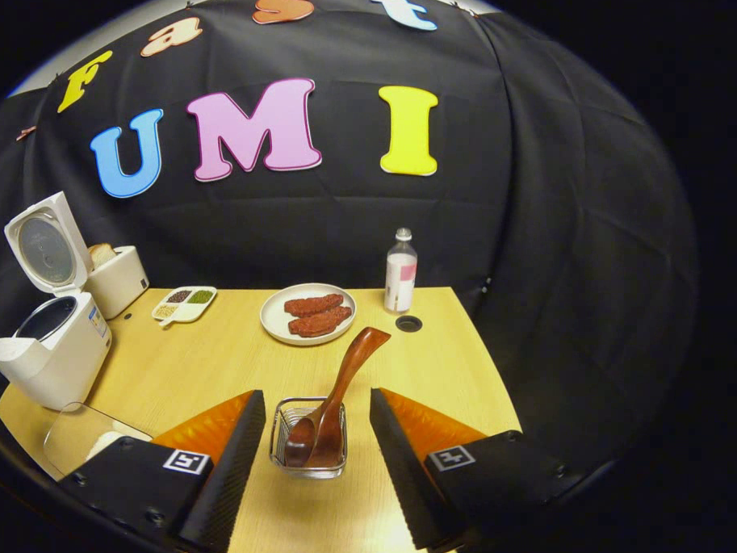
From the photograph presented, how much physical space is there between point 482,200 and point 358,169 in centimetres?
38.7

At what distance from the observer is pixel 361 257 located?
2.422ft

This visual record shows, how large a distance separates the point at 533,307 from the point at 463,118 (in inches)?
25.54

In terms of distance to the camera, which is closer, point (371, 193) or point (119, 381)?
point (119, 381)

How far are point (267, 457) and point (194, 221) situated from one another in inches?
27.28

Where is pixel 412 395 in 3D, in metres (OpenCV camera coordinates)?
(0.074, 0.197, 0.342)

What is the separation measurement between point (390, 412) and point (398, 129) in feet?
2.280

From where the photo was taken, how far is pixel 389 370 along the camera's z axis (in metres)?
0.390

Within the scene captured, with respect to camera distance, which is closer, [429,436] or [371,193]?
[429,436]

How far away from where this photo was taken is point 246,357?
0.401 m

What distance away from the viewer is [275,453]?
0.191m

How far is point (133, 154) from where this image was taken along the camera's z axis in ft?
1.437

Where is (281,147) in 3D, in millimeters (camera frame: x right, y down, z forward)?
(-203, -376, 553)

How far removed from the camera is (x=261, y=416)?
11.8cm

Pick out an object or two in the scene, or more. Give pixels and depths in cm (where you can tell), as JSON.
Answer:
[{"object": "cooker", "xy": [51, 346]}, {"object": "wooden table", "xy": [185, 370], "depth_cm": 34.5}, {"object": "wooden spoon", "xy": [338, 395], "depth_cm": 23.5}, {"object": "wire chopstick holder", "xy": [309, 439]}, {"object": "rice container", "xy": [88, 439]}, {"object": "small bottle", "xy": [400, 272], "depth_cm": 48.5}]

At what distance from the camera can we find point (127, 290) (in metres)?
0.489

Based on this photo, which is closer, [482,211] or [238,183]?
[238,183]

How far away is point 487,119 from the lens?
1.913 feet
